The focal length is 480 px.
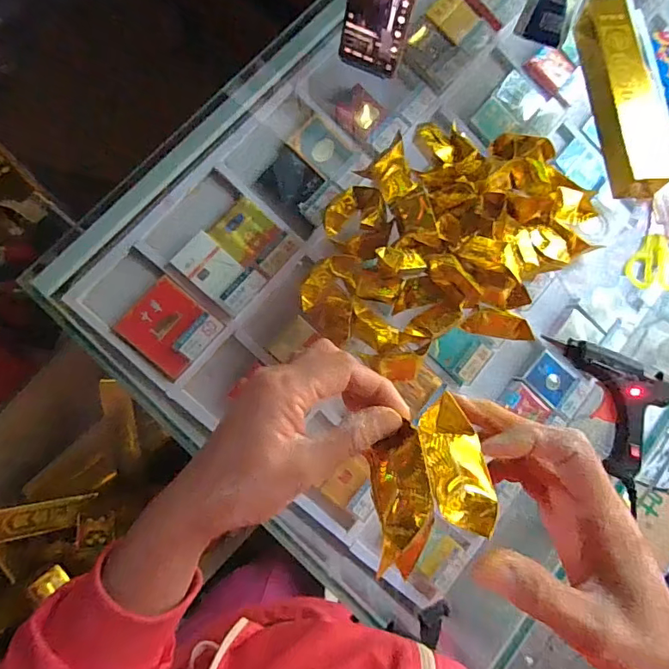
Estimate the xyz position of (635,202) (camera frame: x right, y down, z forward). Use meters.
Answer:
(0.322, -0.143, 0.506)

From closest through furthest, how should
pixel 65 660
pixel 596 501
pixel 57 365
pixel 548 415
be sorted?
1. pixel 596 501
2. pixel 65 660
3. pixel 548 415
4. pixel 57 365

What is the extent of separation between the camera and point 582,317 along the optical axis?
0.659 metres

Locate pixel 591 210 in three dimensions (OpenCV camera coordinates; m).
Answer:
(0.265, -0.129, 0.491)

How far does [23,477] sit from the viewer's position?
0.803 metres

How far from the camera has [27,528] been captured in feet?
2.246

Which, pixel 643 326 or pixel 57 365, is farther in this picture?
pixel 57 365

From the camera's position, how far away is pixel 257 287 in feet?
1.842

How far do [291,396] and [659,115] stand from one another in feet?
1.733

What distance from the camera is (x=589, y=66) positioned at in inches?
20.64

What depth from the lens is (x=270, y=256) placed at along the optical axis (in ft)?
1.837

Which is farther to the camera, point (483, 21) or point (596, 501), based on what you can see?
point (483, 21)

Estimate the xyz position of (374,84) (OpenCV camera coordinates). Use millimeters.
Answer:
(49, -312, 579)

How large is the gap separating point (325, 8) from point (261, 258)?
31.9 centimetres

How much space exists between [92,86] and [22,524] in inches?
57.51

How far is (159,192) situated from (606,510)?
515 millimetres

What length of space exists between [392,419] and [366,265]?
258 millimetres

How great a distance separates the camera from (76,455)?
86.4 centimetres

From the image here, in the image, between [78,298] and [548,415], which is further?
[548,415]

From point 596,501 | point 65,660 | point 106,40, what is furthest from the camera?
point 106,40

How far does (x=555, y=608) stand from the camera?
21.6 cm

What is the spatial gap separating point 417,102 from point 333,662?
1.904ft

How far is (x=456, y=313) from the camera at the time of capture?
46.7 cm
